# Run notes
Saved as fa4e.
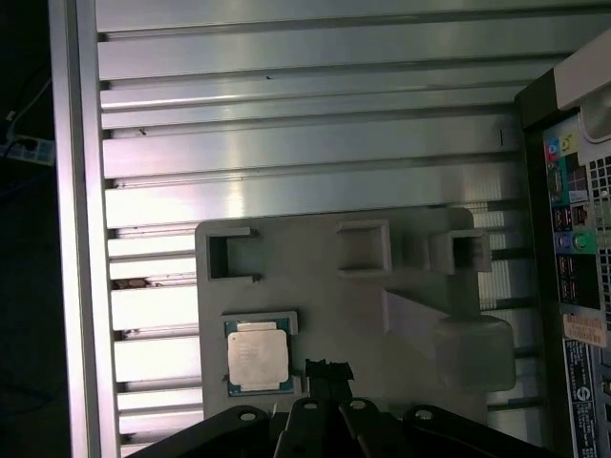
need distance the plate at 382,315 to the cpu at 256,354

0.100 meters

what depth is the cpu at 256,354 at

0.273 meters

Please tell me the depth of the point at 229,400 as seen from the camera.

0.274 meters

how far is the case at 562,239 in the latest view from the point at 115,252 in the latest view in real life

0.341 meters

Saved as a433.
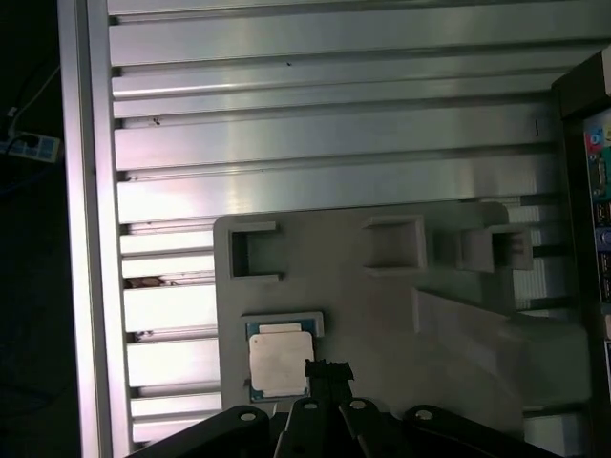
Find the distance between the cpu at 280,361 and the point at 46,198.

1.107 meters

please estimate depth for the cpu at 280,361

0.256 meters

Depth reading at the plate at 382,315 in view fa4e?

0.291 meters

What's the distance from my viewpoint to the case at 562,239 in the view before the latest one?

0.277 meters

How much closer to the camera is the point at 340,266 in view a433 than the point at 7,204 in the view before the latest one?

0.812 meters

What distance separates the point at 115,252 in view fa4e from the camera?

0.294 meters

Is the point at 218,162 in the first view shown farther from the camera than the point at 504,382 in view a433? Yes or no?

Yes

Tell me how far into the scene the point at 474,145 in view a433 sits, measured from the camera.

0.286 meters

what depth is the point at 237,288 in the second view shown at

0.271 meters

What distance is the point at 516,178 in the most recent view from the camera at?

0.286 meters

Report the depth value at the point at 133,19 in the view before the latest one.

0.301 meters

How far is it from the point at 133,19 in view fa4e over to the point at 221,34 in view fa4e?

0.073 meters

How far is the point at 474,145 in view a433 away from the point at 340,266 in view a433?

0.139 meters

